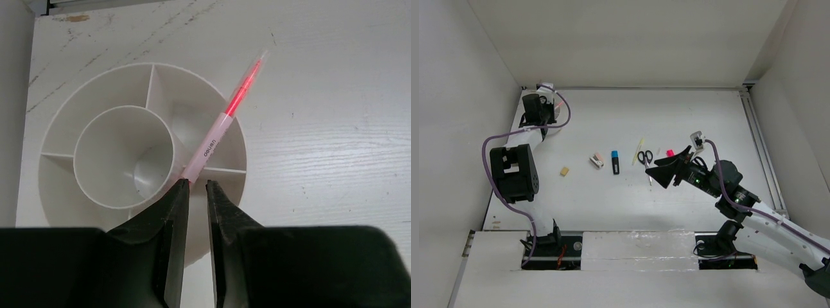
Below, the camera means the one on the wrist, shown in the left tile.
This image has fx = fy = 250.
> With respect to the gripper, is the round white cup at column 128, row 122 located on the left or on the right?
left
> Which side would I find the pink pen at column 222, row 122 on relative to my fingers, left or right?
right
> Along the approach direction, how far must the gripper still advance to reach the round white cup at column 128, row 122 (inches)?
1.7 inches
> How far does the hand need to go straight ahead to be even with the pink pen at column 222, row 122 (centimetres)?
4.3 centimetres
